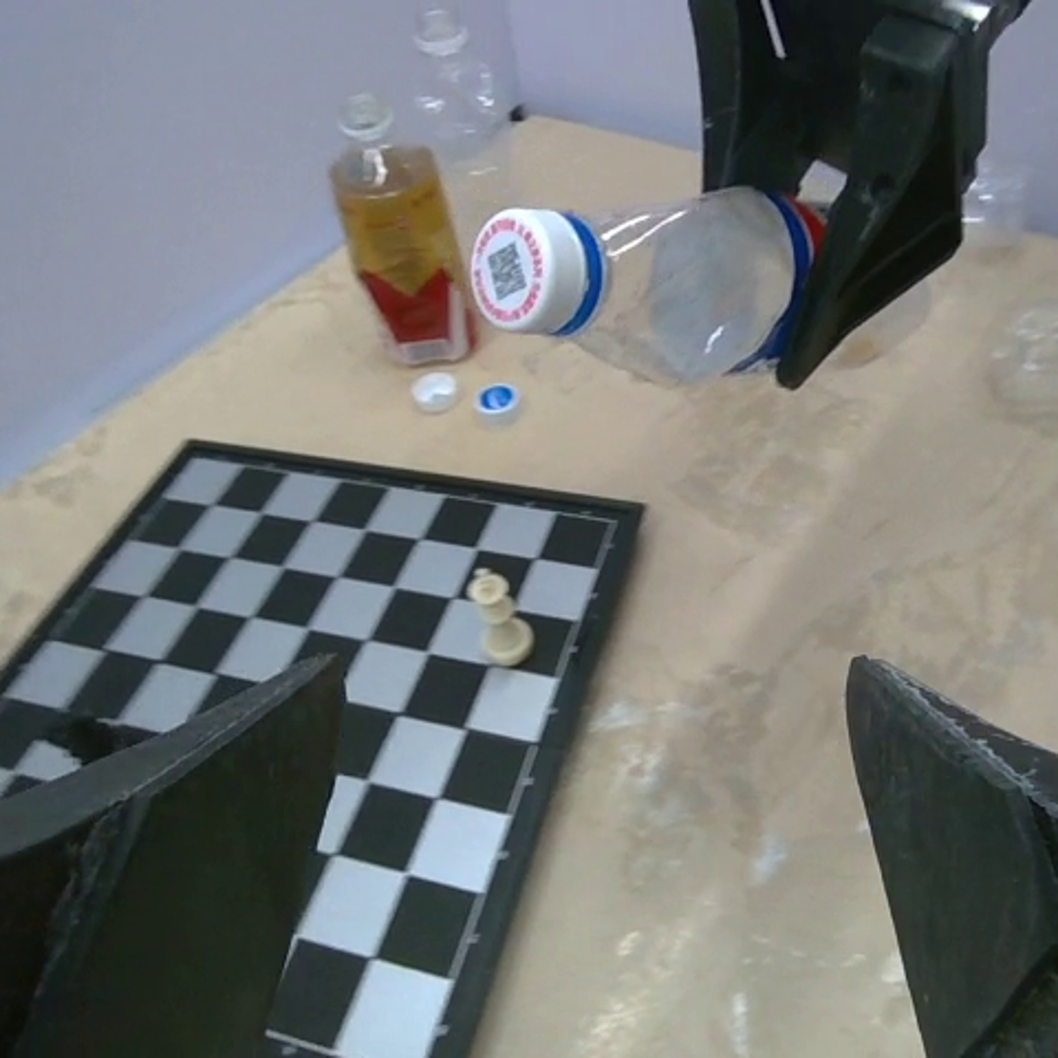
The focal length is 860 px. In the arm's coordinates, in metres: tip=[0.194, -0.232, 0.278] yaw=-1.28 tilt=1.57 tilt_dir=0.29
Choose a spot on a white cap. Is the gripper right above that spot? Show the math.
White cap: pixel (534, 263)
Spot straight below the gripper: (668, 1028)
Gap right in the picture ≈ -0.014 m
Gap up in the picture ≈ 0.101 m
Picture right, in the arm's axes = (cos(yaw), sin(yaw)) = (cos(-1.28), sin(-1.28)) = (0.287, -0.958)
Picture up, in the arm's axes = (-sin(yaw), cos(yaw)) = (0.958, 0.287)
Move = gap right × picture right + gap up × picture up = -0.014 × (0.287, -0.958) + 0.101 × (0.958, 0.287) = (0.093, 0.042) m
Goal = tip + move = (0.194, -0.232) + (0.093, 0.042) = (0.287, -0.190) m
Distance to move = √(0.093² + 0.042²) = 0.102 m
Lined up (within 0.02 m)? 0.102 ≥ 0.02, so no
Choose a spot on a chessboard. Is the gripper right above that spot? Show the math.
Chessboard: pixel (256, 563)
Spot straight below the gripper: (668, 1028)
Gap right in the picture ≈ -0.229 m
Gap up in the picture ≈ 0.237 m
Picture right, in the arm's axes = (cos(yaw), sin(yaw)) = (cos(-1.28), sin(-1.28)) = (0.287, -0.958)
Picture up, in the arm's axes = (-sin(yaw), cos(yaw)) = (0.958, 0.287)
Move = gap right × picture right + gap up × picture up = -0.229 × (0.287, -0.958) + 0.237 × (0.958, 0.287) = (0.161, 0.287) m
Goal = tip + move = (0.194, -0.232) + (0.161, 0.287) = (0.355, 0.055) m
Distance to move = √(0.161² + 0.287²) = 0.329 m
Lined up (within 0.02 m)? 0.329 ≥ 0.02, so no
